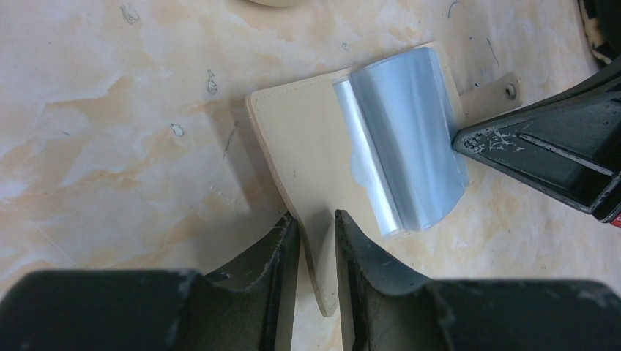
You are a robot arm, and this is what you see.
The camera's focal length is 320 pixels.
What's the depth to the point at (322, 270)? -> Around 15.3cm.
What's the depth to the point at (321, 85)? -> Around 15.9cm.
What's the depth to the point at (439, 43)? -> Around 21.6cm.
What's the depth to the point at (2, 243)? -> Around 10.0cm.
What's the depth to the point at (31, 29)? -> Around 10.6cm.
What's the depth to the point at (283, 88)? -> Around 14.5cm.
